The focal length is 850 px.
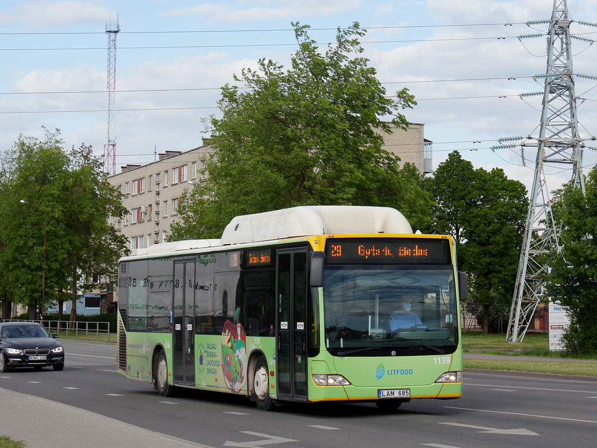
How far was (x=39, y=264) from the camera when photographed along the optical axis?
66346 millimetres

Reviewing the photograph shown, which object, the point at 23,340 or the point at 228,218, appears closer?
the point at 23,340

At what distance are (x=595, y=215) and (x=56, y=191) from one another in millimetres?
46474

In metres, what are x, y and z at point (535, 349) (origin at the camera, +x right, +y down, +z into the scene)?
(10.41, 5.52, 37.26)

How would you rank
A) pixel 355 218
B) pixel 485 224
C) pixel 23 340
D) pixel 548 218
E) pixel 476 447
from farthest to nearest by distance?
1. pixel 485 224
2. pixel 548 218
3. pixel 23 340
4. pixel 355 218
5. pixel 476 447

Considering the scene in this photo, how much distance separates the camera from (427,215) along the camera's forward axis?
41.7 m

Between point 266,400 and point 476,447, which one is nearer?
point 476,447

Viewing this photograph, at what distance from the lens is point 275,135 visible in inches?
1516

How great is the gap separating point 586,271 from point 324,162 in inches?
491

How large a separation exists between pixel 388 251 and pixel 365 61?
2862cm

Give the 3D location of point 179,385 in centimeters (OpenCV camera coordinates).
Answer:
(-240, 327, 1716)

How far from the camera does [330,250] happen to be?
1312 cm

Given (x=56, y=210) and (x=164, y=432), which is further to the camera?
(x=56, y=210)

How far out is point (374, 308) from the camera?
12873 millimetres

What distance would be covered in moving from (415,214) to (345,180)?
534 centimetres

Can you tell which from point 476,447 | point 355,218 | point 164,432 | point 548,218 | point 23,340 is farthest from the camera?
point 548,218

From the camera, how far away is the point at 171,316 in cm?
1760

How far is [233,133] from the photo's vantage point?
126 ft

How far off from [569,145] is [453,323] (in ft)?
104

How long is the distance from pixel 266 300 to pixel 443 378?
322 cm

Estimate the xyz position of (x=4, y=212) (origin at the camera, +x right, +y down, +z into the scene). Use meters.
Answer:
(-23.67, -0.92, 68.23)

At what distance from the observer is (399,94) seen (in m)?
41.1

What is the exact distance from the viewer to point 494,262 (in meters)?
64.7
